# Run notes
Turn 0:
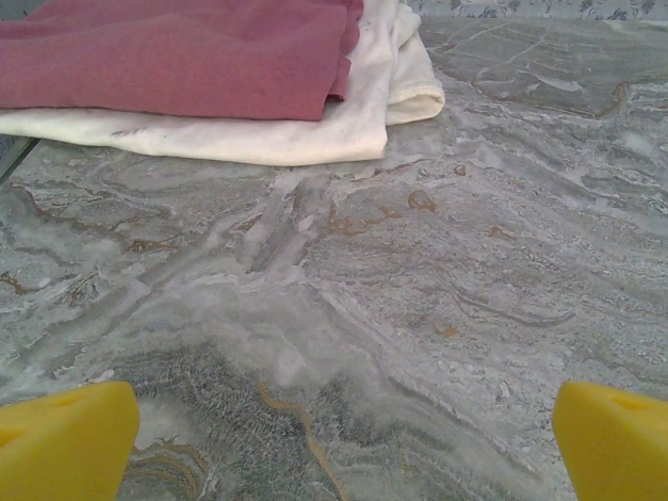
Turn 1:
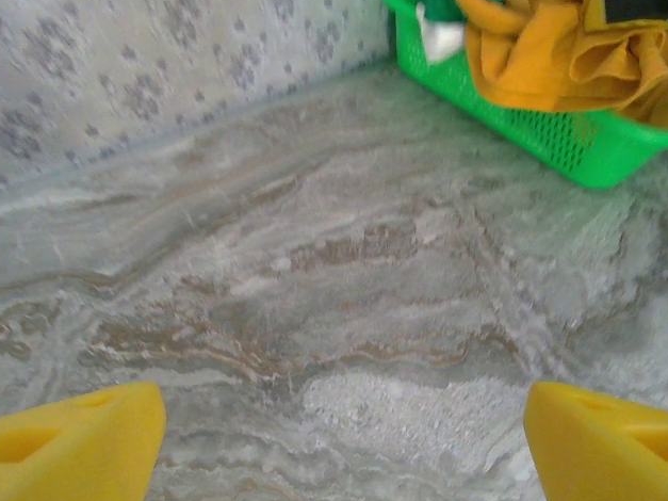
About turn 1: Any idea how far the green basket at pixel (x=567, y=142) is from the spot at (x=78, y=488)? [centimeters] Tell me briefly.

~45.4cm

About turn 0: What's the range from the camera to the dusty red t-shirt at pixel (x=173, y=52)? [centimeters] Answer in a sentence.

The depth is 23.1cm.

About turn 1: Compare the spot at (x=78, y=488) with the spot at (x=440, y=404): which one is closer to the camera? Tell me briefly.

Looks like the spot at (x=78, y=488).

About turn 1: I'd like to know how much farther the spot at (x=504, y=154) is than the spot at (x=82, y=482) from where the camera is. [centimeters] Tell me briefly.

Roughly 38.8cm.

